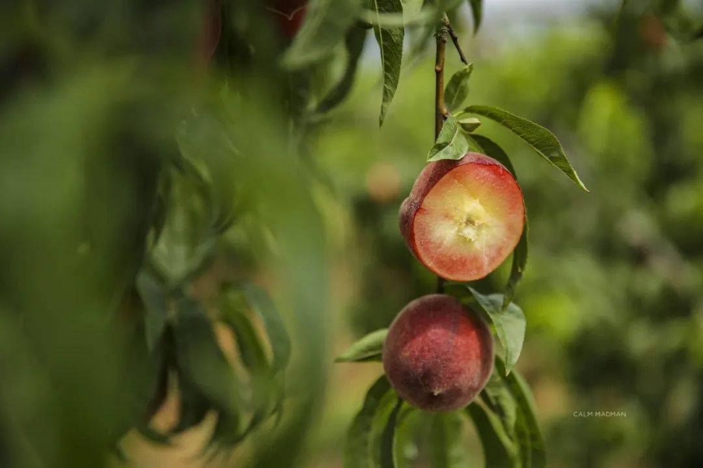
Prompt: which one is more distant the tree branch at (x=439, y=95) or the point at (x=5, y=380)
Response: tree branch at (x=439, y=95)

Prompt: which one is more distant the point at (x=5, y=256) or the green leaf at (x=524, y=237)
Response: green leaf at (x=524, y=237)

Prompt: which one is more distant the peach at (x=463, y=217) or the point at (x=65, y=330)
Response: peach at (x=463, y=217)

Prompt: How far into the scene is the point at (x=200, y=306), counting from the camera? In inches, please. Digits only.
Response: 29.6

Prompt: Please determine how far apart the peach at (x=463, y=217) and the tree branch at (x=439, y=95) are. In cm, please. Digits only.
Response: 6.7

